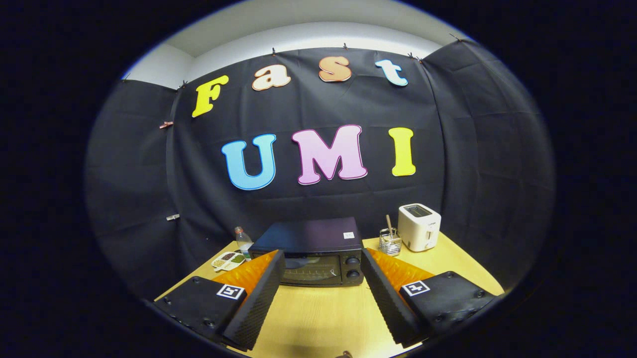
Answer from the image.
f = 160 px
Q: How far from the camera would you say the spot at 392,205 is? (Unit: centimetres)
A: 89.1cm
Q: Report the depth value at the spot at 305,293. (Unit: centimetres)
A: 39.4cm
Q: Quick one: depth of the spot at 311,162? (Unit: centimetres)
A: 86.6cm
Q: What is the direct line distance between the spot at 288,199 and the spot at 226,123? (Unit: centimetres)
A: 69.2cm
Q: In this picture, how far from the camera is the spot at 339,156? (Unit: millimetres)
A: 863mm
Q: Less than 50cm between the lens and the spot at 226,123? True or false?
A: false
